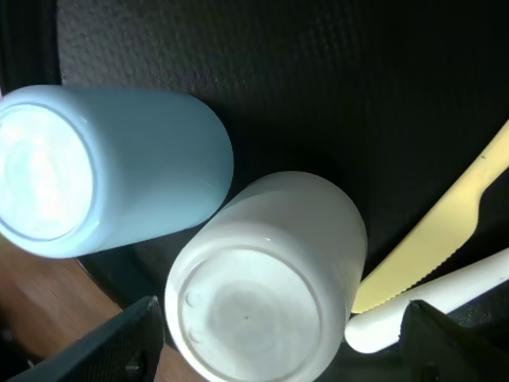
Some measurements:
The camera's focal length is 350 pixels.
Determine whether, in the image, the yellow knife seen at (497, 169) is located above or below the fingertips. above
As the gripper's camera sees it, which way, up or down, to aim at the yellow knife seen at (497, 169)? up
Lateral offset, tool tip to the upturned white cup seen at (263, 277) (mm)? left by 6 mm
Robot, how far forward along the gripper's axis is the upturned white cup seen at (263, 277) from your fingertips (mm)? 12 mm
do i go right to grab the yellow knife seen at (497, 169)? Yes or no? yes
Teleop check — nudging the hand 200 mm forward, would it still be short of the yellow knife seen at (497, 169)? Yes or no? no
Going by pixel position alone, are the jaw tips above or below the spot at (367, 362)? above
